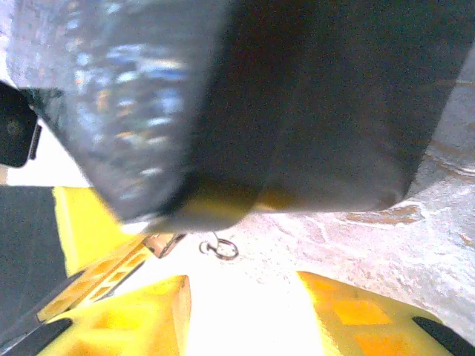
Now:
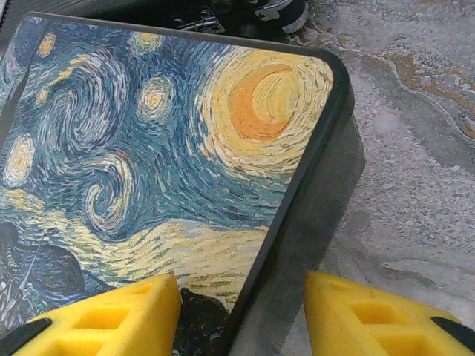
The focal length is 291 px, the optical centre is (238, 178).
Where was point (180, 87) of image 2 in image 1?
out of view
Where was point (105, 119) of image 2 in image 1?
out of view
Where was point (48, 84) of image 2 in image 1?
out of view
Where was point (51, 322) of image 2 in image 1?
on the gripper
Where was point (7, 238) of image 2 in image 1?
out of view
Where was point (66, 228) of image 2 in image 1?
out of view
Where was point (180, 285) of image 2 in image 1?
moved
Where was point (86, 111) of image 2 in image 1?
out of view
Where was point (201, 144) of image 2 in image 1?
out of view
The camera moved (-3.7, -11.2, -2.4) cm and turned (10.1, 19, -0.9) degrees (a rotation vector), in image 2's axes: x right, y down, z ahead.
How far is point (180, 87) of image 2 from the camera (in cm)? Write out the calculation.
Same point in image 1: out of view, so can't triangulate
Depth ≈ 11.0 cm
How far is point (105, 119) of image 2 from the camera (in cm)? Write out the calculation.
Same point in image 1: out of view, so can't triangulate
Depth ≈ 12.6 cm
